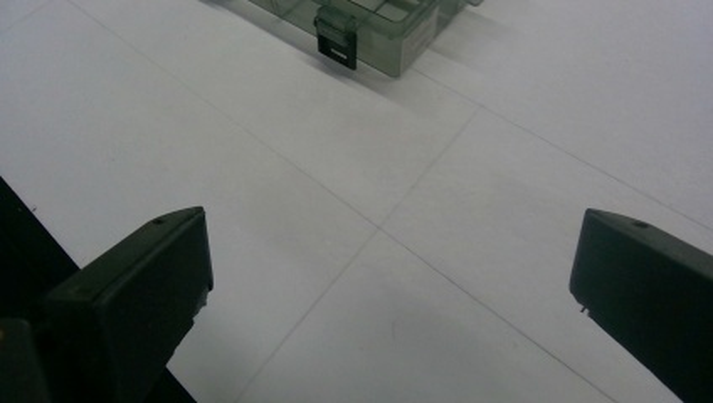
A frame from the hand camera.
less depth (the spot at pixel (224, 158) vs the spot at pixel (592, 376)): spot at pixel (592, 376)
the spot at pixel (108, 214) camera distance (centimetres): 19.4
the spot at pixel (498, 66) observed depth (centimetres): 21.7
the spot at pixel (508, 202) camera depth (centimetres): 18.1
distance from camera to the spot at pixel (597, 121) (centimetres): 19.8
